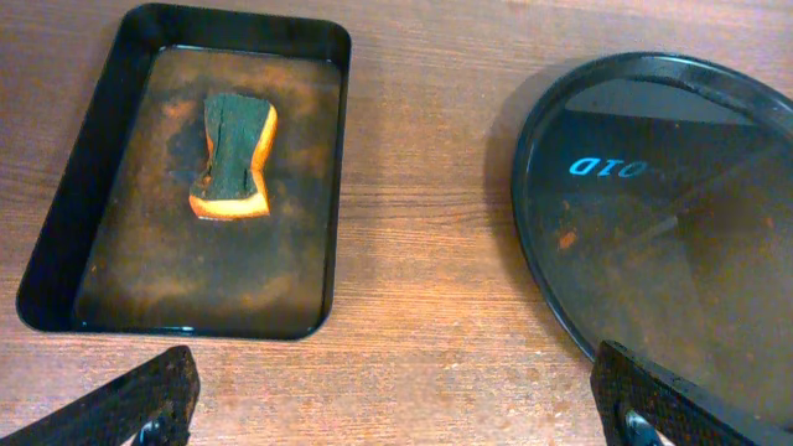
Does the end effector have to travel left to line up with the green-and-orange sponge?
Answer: yes
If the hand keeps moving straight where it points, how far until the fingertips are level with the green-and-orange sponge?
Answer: about 8.7 in
